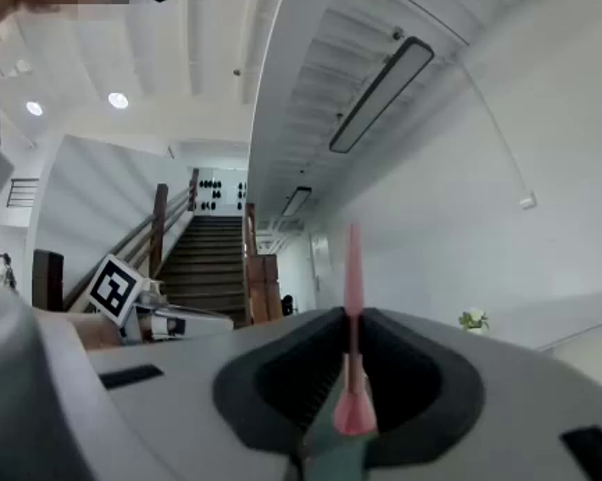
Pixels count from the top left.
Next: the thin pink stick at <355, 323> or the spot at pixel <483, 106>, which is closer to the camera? thin pink stick at <355, 323>
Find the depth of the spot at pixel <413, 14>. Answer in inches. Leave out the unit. 29.4
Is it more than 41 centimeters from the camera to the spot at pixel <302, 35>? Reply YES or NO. YES.
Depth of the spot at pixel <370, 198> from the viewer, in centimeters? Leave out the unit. 231.0
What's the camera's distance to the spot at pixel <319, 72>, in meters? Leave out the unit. 1.332
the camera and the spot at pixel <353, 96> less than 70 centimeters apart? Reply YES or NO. NO.
